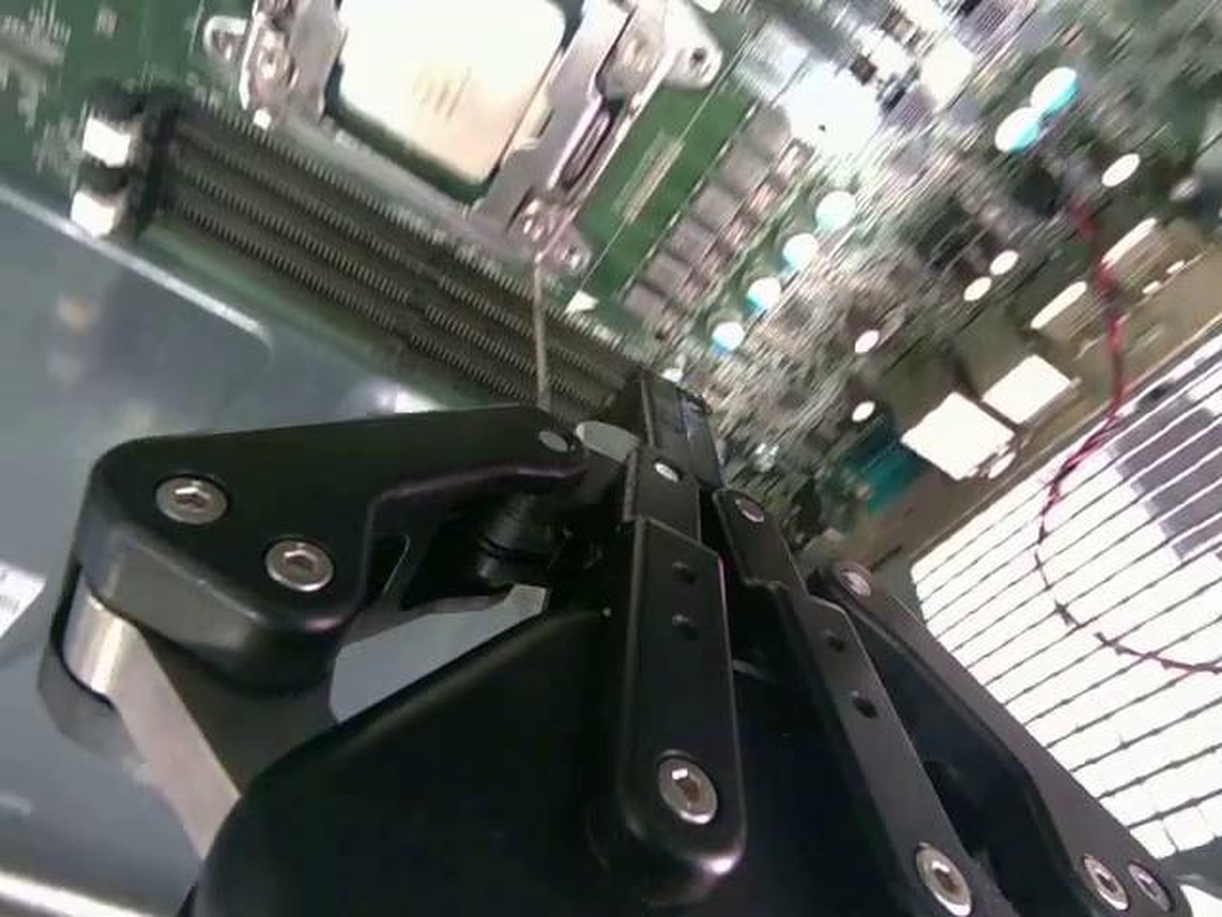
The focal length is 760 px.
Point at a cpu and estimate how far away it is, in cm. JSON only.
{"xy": [443, 79], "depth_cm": 16.9}
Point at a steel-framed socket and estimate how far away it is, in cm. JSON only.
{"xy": [596, 119], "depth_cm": 17.4}
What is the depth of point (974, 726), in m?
0.095
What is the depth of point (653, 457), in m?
0.122
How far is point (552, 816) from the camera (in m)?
0.063
